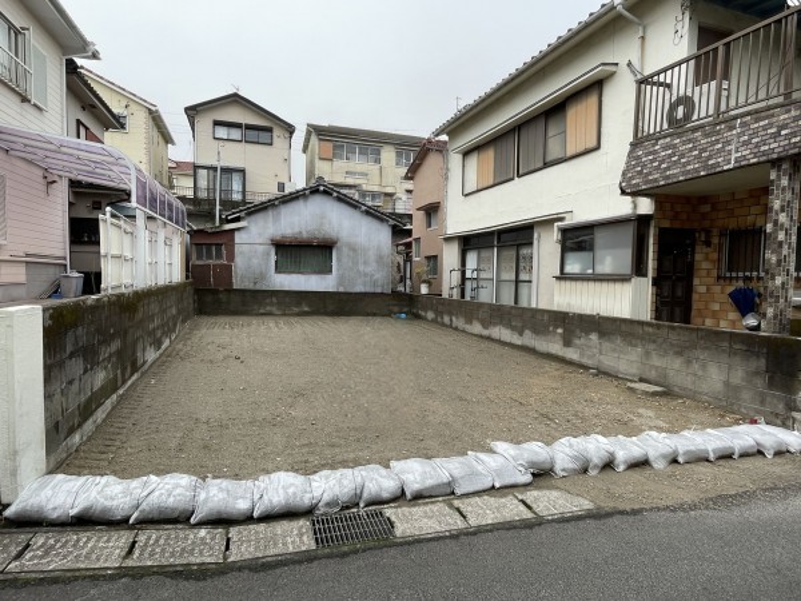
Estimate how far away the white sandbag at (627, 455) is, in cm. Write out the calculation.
Endpoints: (612, 463), (647, 456)
Actual size ≈ 28.8 cm
Size in the image = √((647 − 612)² + (463 − 456)²) = 36 px
Focal length ≈ 460 px
Depth = focal length × actual size / size in the image = 460 × 28.8 / 36 = 368.0 cm
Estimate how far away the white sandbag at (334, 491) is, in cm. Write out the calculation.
Endpoints: (311, 483), (363, 483)
Actual size ≈ 33.3 cm
Size in the image = 363 − 311 = 52 px
Depth = focal length × actual size / size in the image = 460 × 33.3 / 52 = 294.6 cm
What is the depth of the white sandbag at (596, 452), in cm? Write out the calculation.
Endpoints: (583, 435), (597, 473)
Actual size ≈ 31.9 cm
Size in the image = √((597 − 583)² + (473 − 435)²) = 40 px
Depth = focal length × actual size / size in the image = 460 × 31.9 / 40 = 366.9 cm
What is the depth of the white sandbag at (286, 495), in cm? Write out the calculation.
Endpoints: (254, 495), (313, 495)
Actual size ≈ 36.4 cm
Size in the image = 313 − 254 = 59 px
Depth = focal length × actual size / size in the image = 460 × 36.4 / 59 = 283.8 cm
